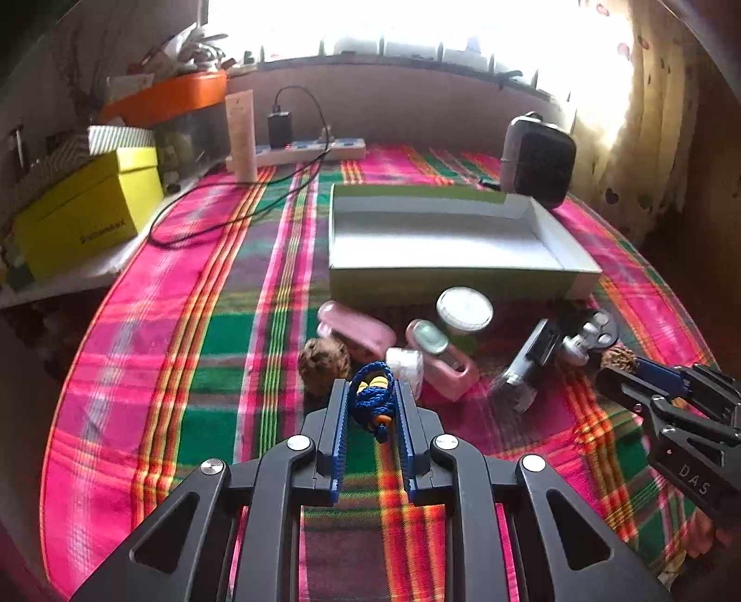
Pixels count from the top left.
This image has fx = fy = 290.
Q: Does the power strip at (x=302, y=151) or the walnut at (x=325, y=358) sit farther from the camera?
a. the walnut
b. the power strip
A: b.
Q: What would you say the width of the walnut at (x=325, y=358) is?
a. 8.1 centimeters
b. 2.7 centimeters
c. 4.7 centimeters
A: b.
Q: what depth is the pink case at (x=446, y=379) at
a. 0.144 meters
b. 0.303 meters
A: a.
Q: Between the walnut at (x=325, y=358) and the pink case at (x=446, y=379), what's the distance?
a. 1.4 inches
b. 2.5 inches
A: b.
